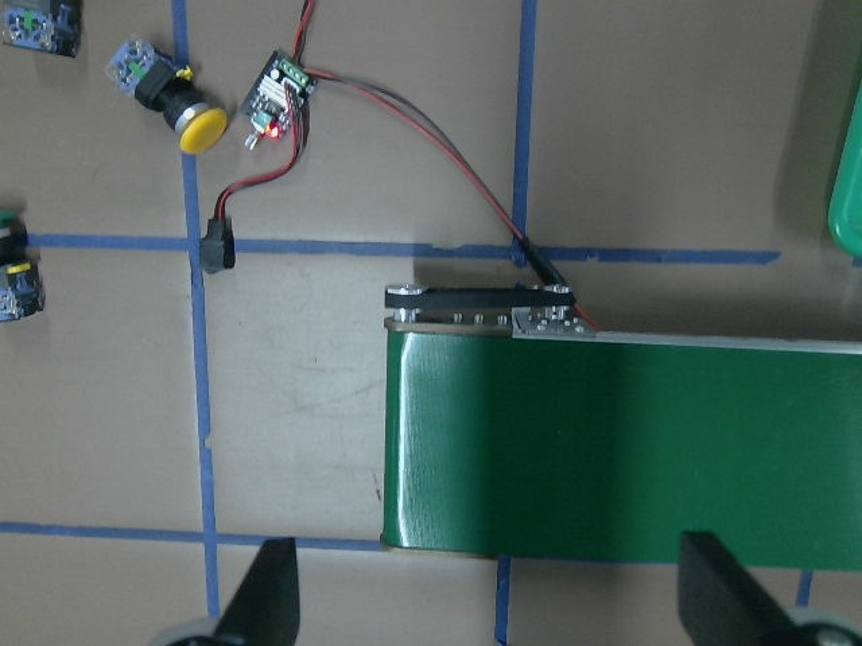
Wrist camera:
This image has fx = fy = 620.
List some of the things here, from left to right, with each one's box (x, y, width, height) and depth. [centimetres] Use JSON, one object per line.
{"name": "small circuit board", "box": [105, 36, 74, 61], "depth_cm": 41.3}
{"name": "yellow push button", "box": [180, 108, 48, 47], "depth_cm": 42.1}
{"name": "black cable connector", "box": [199, 217, 37, 56], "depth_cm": 44.7}
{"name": "small circuit board", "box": [240, 50, 75, 101], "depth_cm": 43.2}
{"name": "green conveyor belt", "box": [383, 331, 479, 238], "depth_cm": 40.3}
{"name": "black cable connector", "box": [520, 236, 47, 49], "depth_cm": 44.6}

